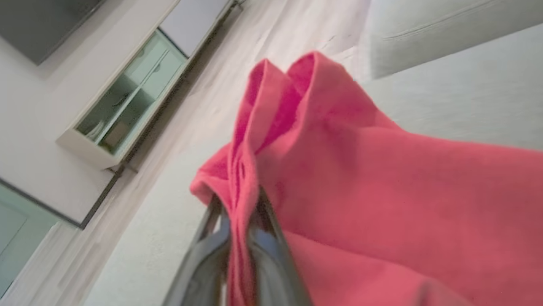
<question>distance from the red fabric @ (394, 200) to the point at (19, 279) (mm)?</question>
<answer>3231</answer>
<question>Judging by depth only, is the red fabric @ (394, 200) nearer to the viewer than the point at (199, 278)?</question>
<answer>no</answer>
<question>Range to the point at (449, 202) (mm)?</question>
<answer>137</answer>
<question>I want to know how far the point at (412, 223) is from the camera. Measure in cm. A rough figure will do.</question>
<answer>14</answer>
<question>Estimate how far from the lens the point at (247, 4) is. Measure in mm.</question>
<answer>3009</answer>
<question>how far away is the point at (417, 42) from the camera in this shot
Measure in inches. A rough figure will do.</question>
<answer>17</answer>
